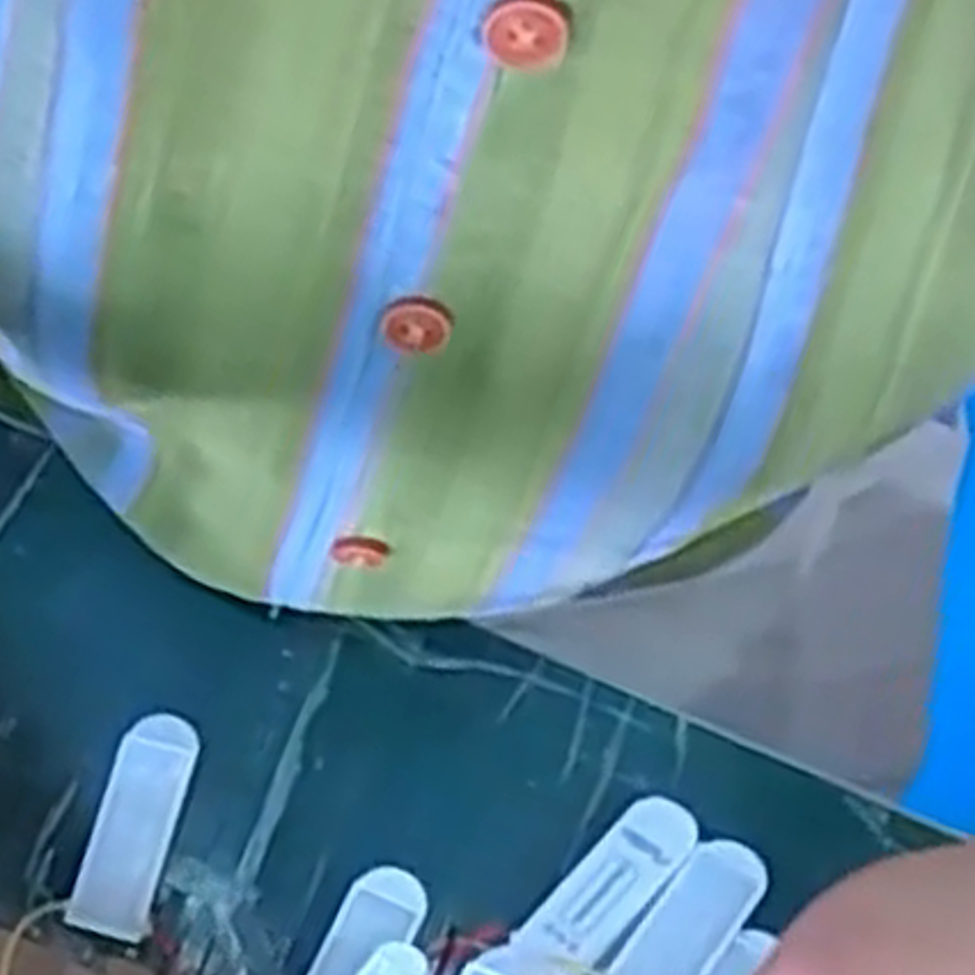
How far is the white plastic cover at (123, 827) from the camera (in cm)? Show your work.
Edge pixels: (165, 712), (102, 937)
Actual size: about 6.1 cm
Size in the image = sqrt((165 - 102)^2 + (937 - 712)^2) = 234 px
Focal length: about 1610 px
Depth = focal length * actual size / size in the image = 1610 * 6.1 / 234 = 42.0 cm
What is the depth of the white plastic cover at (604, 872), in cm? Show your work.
Edge pixels: (682, 806), (542, 958)
Actual size: about 5.3 cm
Size in the image = sqrt((682 - 542)^2 + (958 - 806)^2) = 207 px
Depth = focal length * actual size / size in the image = 1610 * 5.3 / 207 = 41.2 cm
